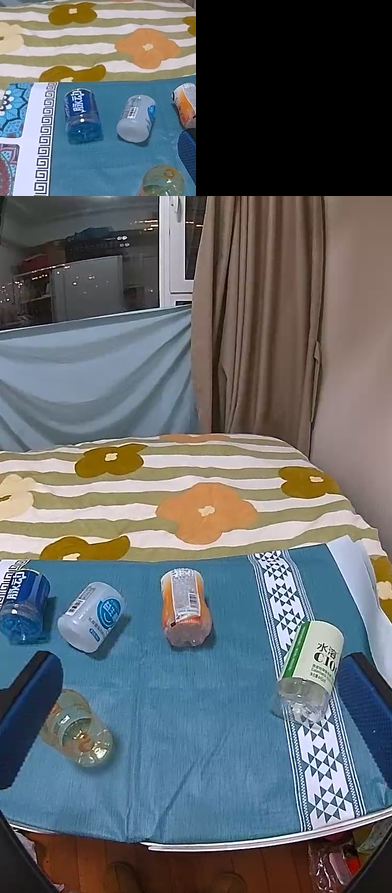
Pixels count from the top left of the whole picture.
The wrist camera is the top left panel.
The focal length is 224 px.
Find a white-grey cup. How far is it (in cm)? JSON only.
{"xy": [137, 118], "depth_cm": 36.5}
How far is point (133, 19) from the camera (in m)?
1.109
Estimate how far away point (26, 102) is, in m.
0.479
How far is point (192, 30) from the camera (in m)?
1.027
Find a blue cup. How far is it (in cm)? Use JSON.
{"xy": [82, 116], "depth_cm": 37.2}
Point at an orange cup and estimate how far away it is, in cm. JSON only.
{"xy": [190, 110], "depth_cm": 37.9}
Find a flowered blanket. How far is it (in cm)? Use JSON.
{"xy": [51, 38], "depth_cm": 101.0}
